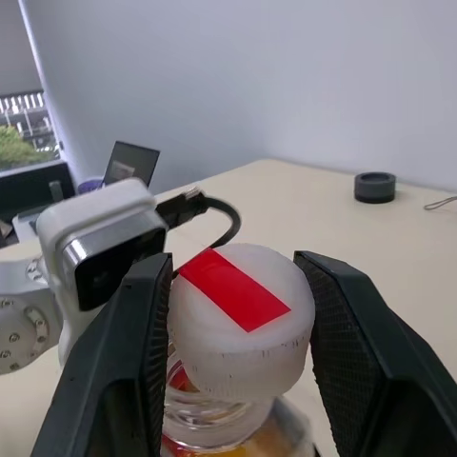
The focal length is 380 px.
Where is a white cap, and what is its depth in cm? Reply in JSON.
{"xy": [241, 316], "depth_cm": 8.2}
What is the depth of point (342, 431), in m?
0.071
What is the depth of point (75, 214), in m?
0.156
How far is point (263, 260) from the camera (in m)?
0.094
